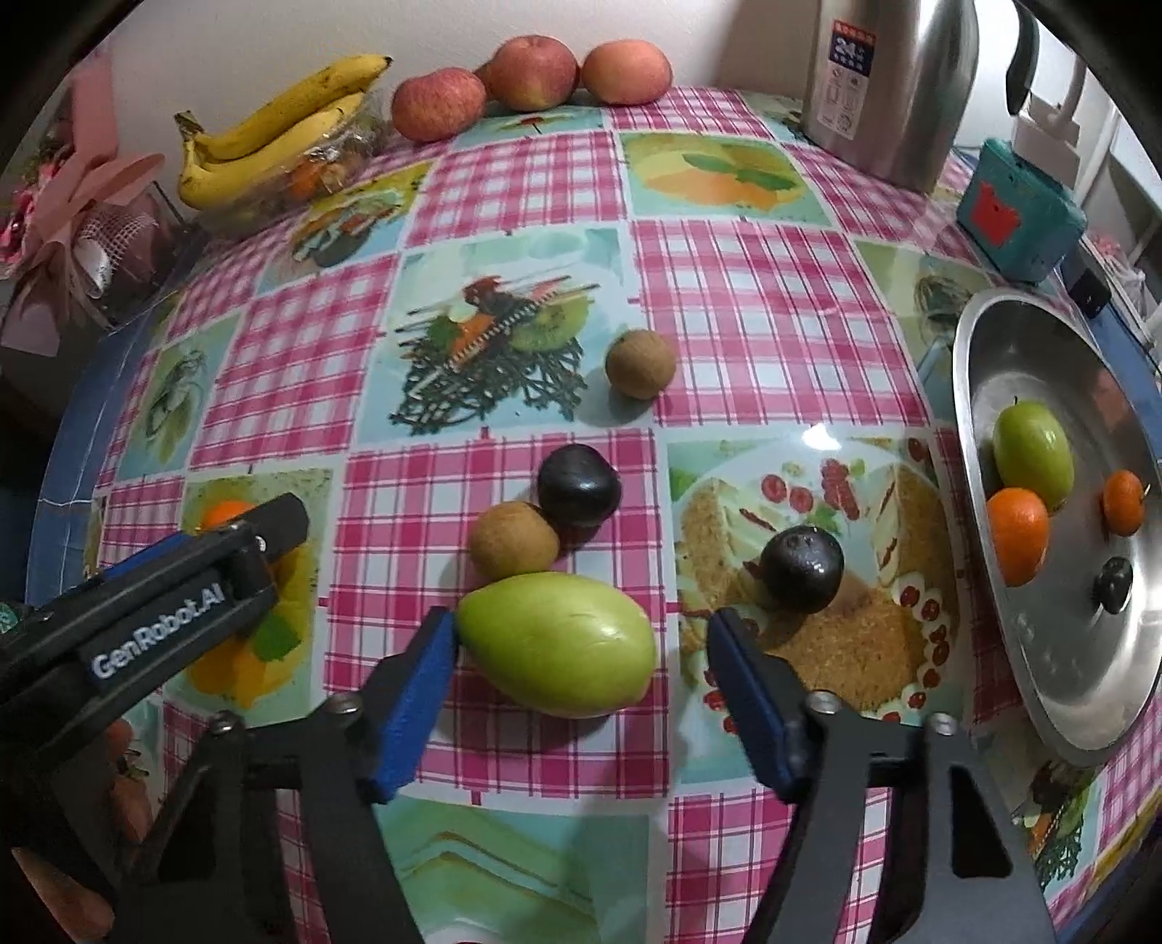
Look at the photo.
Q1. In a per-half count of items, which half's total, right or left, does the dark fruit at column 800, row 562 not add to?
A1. left

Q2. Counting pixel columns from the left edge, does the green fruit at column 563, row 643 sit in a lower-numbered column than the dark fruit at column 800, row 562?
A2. yes

